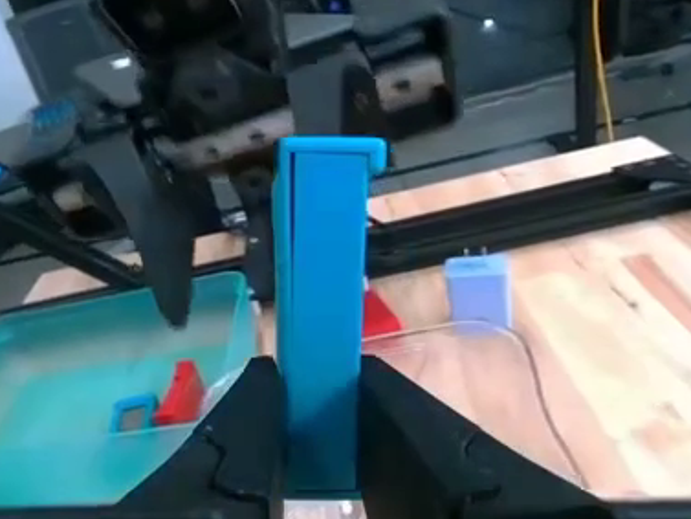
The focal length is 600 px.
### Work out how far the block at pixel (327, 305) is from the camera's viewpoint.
That's 9.7 cm.

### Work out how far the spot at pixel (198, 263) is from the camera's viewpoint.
That's 69.4 cm.

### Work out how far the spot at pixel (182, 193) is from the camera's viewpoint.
That's 24.1 cm.

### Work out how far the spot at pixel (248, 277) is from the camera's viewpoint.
That's 58.7 cm.

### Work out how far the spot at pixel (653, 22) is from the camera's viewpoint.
That's 365.4 cm.

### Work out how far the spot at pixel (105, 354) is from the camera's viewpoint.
That's 54.3 cm.

